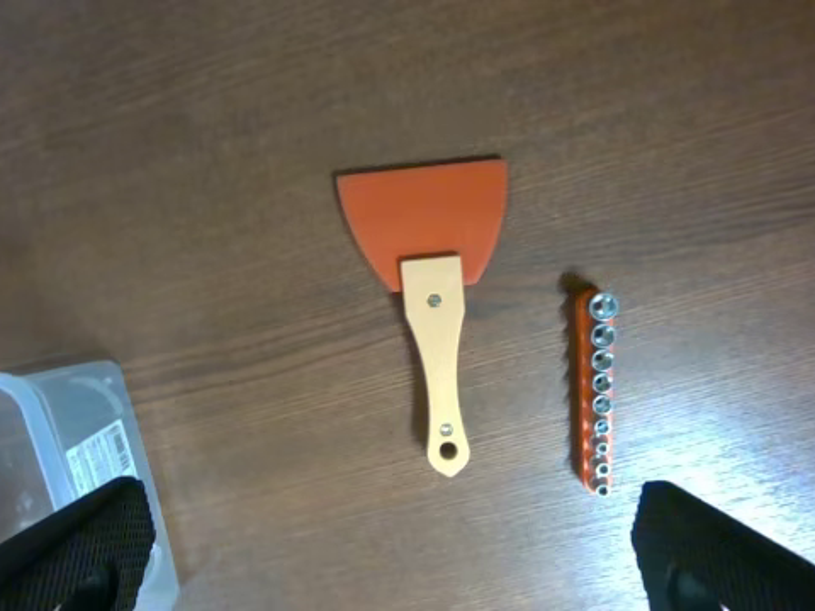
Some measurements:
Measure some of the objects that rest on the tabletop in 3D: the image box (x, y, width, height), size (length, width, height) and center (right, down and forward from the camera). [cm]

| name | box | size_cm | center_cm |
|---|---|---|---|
| orange socket set | [570, 289, 50, 208] | [12.0, 2.3, 2.0] | [10.8, 5.1, 32.7] |
| orange scraper | [336, 158, 172, 319] | [17.9, 9.5, 1.7] | [1.9, 0.7, 32.5] |

